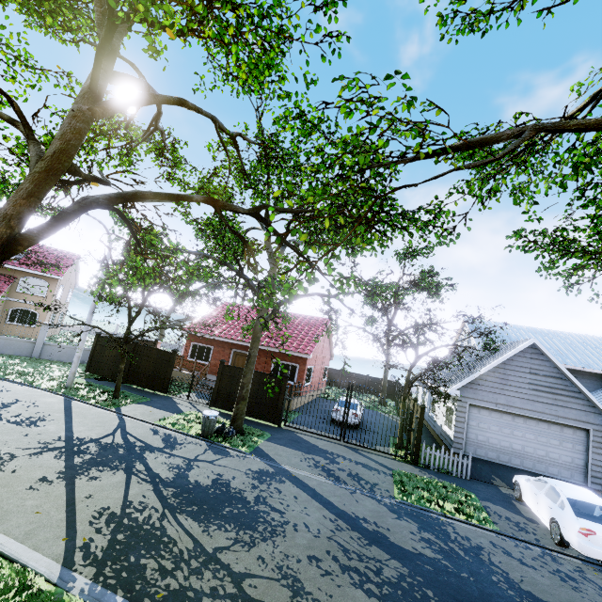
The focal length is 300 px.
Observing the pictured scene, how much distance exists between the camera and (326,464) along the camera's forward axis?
11.7 metres

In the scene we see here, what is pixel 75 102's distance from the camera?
20.2 ft

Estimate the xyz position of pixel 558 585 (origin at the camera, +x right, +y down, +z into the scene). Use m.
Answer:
(6.03, 6.67, 7.05)

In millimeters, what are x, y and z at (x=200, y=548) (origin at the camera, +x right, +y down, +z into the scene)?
(-1990, 4925, 5980)

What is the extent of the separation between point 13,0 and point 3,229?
7.29m

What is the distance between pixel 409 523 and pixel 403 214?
336 inches

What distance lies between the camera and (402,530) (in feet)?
26.6

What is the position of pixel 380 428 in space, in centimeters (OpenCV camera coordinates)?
(507, 812, 1919)

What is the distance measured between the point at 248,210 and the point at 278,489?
26.5 feet

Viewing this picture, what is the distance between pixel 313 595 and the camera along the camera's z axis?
5371 mm

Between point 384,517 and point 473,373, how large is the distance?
31.9 ft

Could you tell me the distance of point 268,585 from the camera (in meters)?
5.41

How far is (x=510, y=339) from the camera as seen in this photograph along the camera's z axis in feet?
78.2

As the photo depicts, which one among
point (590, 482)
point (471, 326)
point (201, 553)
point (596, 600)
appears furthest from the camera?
point (471, 326)

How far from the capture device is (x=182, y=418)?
45.1ft

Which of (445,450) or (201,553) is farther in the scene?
(445,450)

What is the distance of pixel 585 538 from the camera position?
8.20m

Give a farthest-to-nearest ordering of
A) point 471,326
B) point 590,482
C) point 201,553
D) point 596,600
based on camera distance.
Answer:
point 471,326, point 590,482, point 596,600, point 201,553

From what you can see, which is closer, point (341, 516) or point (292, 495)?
point (341, 516)

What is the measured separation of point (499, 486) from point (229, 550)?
12.4m

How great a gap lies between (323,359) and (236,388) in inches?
478

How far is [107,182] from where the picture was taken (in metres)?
7.37

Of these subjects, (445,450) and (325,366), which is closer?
(445,450)
